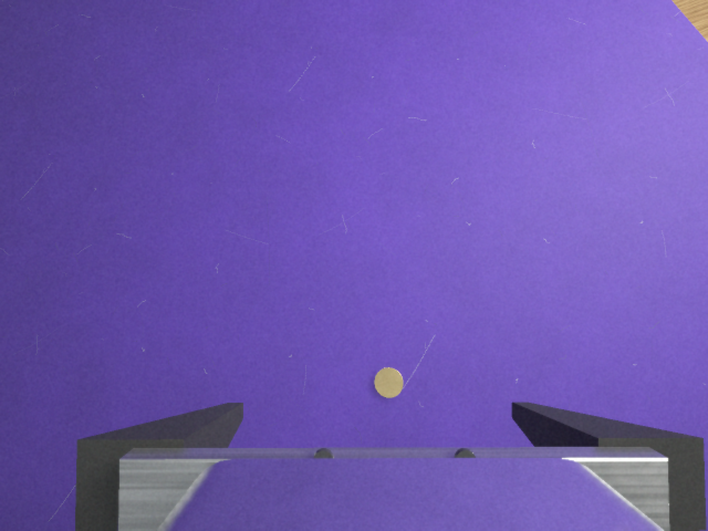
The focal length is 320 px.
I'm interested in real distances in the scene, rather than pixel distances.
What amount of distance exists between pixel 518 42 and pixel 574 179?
0.159 meters

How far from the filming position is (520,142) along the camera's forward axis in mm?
304

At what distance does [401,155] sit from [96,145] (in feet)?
1.115

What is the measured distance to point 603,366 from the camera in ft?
0.827

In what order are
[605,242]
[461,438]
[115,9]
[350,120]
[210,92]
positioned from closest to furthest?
[461,438], [605,242], [350,120], [210,92], [115,9]

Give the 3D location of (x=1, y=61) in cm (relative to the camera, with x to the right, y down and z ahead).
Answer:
(-45.1, -26.2, 41.3)

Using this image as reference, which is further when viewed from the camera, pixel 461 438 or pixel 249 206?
pixel 249 206

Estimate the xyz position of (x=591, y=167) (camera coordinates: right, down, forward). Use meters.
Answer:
(0.213, -0.088, 0.290)

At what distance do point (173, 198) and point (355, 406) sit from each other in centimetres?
27.4

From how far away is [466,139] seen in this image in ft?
1.020

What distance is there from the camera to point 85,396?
0.971 ft

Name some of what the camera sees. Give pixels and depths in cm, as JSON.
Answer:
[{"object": "coin", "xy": [388, 382], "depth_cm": 26.6}]

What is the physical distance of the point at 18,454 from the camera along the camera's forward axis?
0.291m

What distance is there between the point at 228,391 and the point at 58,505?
17.3cm

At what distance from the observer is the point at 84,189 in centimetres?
35.1

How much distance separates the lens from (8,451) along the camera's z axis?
0.960 ft

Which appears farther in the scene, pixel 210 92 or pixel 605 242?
pixel 210 92

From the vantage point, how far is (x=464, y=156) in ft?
1.008
